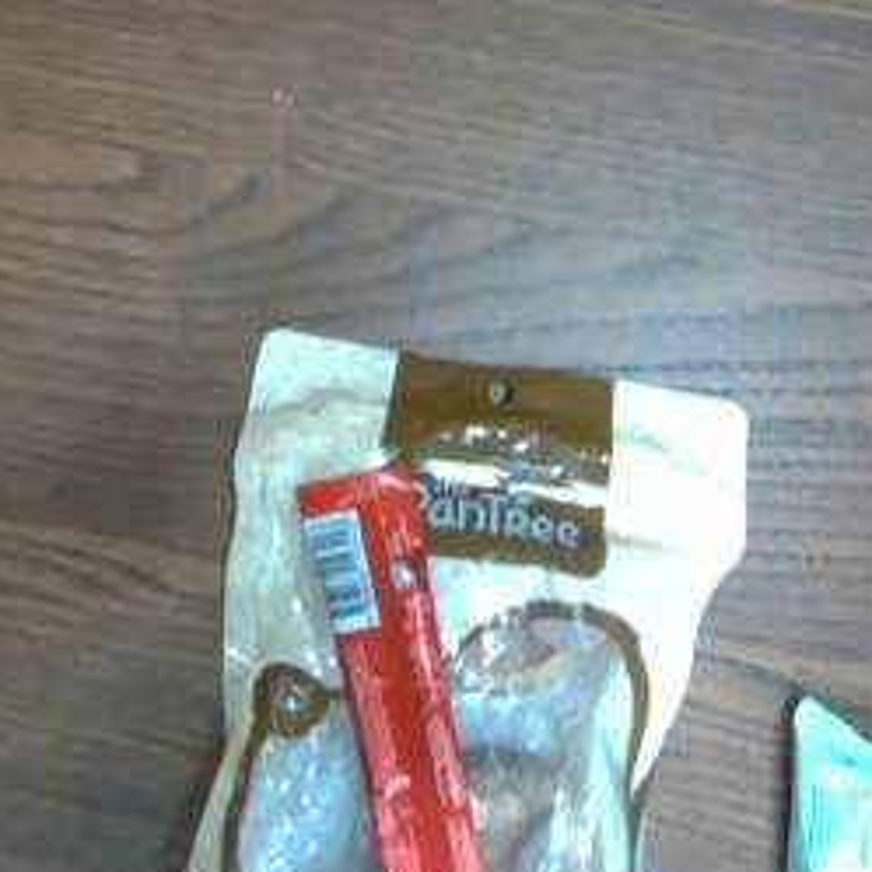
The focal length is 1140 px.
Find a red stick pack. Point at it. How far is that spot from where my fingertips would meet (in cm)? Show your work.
Where the fingertips would meet: pixel (375, 672), depth: about 9.5 cm
Red stick pack: pixel (362, 509), depth: about 32.6 cm
Ahead = object depth - fingertip depth = 32.6 - 9.5 = 23.1 cm
Right of the fingertips: about -0.6 cm
Down from the fingertips: about 3.5 cm
Straight-line distance = sqrt(ahead^2 + right^2 + down^2) = sqrt(23.1^2 + (-0.6)^2 + 3.5^2) = 23.4 cm
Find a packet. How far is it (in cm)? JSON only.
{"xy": [579, 471], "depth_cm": 34.2}
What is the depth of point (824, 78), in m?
0.384
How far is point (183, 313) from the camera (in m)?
0.367
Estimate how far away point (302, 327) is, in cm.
36.7
